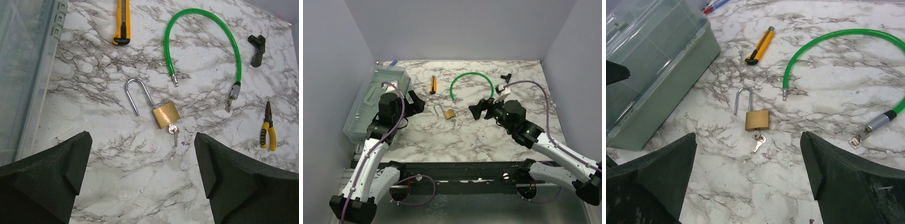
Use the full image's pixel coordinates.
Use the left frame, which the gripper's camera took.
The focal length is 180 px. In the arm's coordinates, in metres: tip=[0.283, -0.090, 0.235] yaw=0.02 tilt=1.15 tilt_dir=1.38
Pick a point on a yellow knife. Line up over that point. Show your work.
Yellow knife: pixel (122, 23)
Going straight down, the gripper lands at: (95, 148)
Offset right in the image ≈ 0.033 m
Offset up in the image ≈ 0.268 m
Image right, in the arm's axes = (cos(yaw), sin(yaw)) = (cos(0.02), sin(0.02)) = (1.000, 0.020)
Image up, in the arm's axes = (-sin(yaw), cos(yaw)) = (-0.020, 1.000)
Move = offset right · image right + offset up · image up = 0.033 · (1.000, 0.020) + 0.268 · (-0.020, 1.000) = (0.028, 0.269) m
New position = tip + move = (0.283, -0.090) + (0.028, 0.269) = (0.311, 0.179) m
Length of the move = √(0.028² + 0.269²) = 0.270 m
Already lined up (within 0.02 m)? 0.270 ≥ 0.02, so no
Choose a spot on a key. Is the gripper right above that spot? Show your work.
Key: pixel (174, 132)
Going straight down, the gripper lands at: (95, 148)
Offset right in the image ≈ 0.174 m
Offset up in the image ≈ 0.040 m
Image right, in the arm's axes = (cos(yaw), sin(yaw)) = (cos(0.02), sin(0.02)) = (1.000, 0.020)
Image up, in the arm's axes = (-sin(yaw), cos(yaw)) = (-0.020, 1.000)
Move = offset right · image right + offset up · image up = 0.174 · (1.000, 0.020) + 0.040 · (-0.020, 1.000) = (0.173, 0.043) m
New position = tip + move = (0.283, -0.090) + (0.173, 0.043) = (0.456, -0.047) m
Length of the move = √(0.173² + 0.043²) = 0.178 m
Lined up (within 0.02 m)? 0.178 ≥ 0.02, so no
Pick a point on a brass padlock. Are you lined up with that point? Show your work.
Brass padlock: pixel (166, 114)
Going straight down, the gripper lands at: (95, 148)
Offset right in the image ≈ 0.144 m
Offset up in the image ≈ 0.076 m
Image right, in the arm's axes = (cos(yaw), sin(yaw)) = (cos(0.02), sin(0.02)) = (1.000, 0.020)
Image up, in the arm's axes = (-sin(yaw), cos(yaw)) = (-0.020, 1.000)
Move = offset right · image right + offset up · image up = 0.144 · (1.000, 0.020) + 0.076 · (-0.020, 1.000) = (0.142, 0.079) m
New position = tip + move = (0.283, -0.090) + (0.142, 0.079) = (0.425, -0.011) m
Length of the move = √(0.142² + 0.079²) = 0.162 m
Lined up (within 0.02 m)? 0.162 ≥ 0.02, so no
